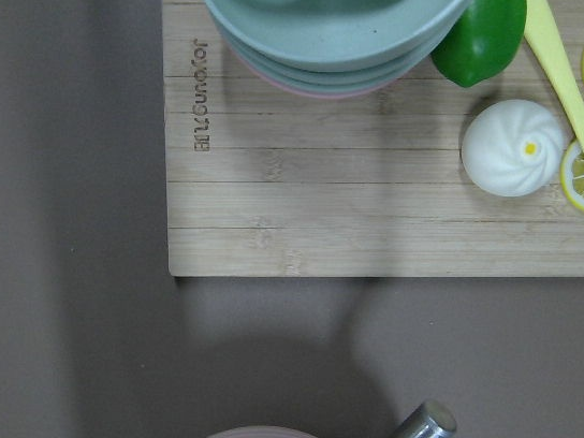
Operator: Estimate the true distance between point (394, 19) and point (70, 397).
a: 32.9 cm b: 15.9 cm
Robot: a
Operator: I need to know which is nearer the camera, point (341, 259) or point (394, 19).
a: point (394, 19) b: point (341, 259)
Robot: a
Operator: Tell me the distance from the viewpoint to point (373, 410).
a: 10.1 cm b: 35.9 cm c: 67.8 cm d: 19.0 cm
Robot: b
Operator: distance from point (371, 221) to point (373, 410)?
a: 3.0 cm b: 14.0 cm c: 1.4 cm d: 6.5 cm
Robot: b
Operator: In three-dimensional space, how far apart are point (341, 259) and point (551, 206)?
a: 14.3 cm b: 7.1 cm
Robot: a
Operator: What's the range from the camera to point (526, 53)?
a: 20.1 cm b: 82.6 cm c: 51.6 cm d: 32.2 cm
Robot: d
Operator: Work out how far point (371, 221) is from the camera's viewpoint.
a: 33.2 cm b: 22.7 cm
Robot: a
